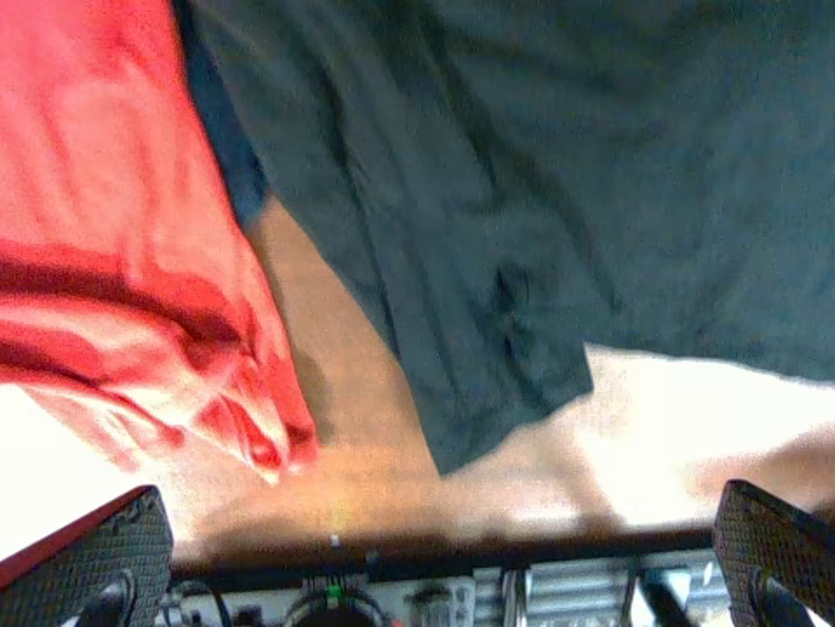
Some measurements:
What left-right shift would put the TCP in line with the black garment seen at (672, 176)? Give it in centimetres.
13.6 to the right
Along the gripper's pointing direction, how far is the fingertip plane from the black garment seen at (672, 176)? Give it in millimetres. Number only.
272
